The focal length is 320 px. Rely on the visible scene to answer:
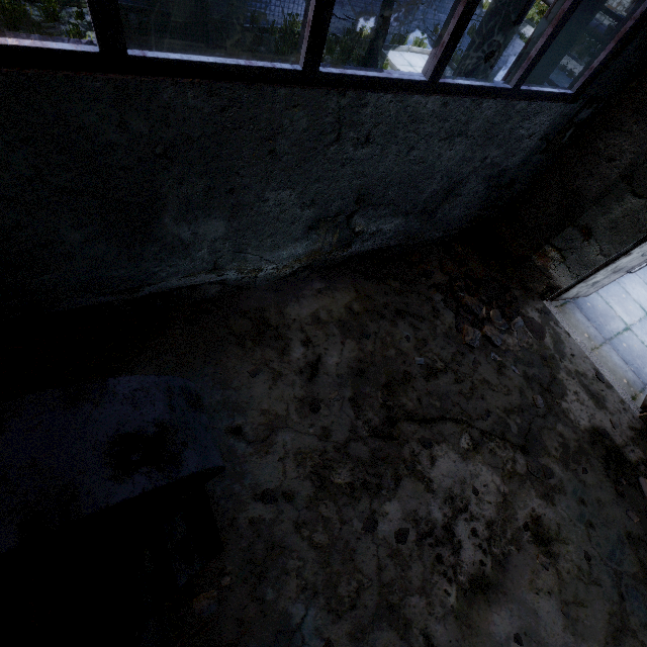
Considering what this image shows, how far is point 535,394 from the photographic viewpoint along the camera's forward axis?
5.07 meters

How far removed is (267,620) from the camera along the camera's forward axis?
9.52 ft

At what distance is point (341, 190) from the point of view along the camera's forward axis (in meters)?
3.69

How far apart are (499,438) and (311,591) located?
309cm

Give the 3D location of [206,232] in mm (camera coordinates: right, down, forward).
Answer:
(-1194, -936, 3309)

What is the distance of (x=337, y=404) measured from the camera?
408cm

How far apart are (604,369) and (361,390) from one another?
480 cm

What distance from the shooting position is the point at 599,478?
15.2 feet

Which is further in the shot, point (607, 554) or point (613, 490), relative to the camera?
point (613, 490)

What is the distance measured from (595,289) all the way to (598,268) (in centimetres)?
130

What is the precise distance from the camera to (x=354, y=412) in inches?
161

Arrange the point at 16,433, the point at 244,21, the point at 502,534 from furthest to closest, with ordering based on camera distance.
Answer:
1. the point at 244,21
2. the point at 502,534
3. the point at 16,433

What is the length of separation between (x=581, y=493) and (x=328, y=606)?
3.77 m

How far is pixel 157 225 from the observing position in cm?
297

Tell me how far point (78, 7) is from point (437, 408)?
10.3 metres

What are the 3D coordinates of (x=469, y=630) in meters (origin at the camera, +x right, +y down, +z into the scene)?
(1.49, 3.12, 3.29)

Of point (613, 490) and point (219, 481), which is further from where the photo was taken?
point (613, 490)

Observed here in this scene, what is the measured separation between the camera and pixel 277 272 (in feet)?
14.9

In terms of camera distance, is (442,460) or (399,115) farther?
(442,460)

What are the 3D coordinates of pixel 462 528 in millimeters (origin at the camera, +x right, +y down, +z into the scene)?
(1619, 2384, 3768)

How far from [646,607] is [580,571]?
92 cm

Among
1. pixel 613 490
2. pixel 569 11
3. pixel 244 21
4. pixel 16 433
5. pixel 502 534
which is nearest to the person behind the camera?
pixel 16 433

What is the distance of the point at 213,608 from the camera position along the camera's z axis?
9.25 ft
